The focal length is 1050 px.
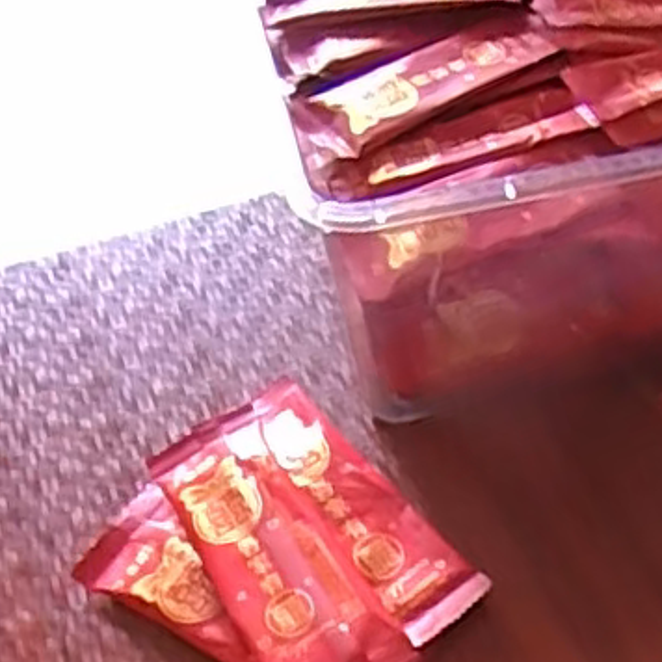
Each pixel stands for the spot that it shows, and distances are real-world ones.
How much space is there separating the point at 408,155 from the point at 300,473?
145 mm

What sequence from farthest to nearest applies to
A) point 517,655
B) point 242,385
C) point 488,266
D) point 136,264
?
point 136,264 > point 242,385 > point 488,266 > point 517,655

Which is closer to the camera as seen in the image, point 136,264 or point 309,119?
point 309,119

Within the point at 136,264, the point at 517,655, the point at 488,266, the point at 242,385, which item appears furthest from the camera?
the point at 136,264

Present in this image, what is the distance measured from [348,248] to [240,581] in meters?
0.137

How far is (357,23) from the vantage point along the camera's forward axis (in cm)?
52.3

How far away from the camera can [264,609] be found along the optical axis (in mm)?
382

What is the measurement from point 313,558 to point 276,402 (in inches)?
3.45

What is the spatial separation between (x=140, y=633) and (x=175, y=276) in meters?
0.185

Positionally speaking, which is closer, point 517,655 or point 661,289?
point 517,655

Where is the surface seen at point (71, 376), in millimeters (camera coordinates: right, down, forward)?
(-115, 20, 488)

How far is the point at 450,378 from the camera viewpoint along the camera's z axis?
0.437 m

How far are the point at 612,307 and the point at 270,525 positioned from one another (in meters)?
0.167

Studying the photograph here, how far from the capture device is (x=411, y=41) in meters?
0.507

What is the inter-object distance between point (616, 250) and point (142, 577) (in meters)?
0.227

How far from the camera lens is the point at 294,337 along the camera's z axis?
49.5 cm

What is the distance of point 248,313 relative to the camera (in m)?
0.509

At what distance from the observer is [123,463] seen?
456 mm

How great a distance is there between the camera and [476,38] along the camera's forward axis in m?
0.499

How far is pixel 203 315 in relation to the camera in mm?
512

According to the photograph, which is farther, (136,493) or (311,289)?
(311,289)

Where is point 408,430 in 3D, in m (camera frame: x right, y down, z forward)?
(0.033, 0.042, 0.450)

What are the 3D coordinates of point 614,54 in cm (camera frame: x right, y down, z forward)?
(13.3, -13.0, 48.0)
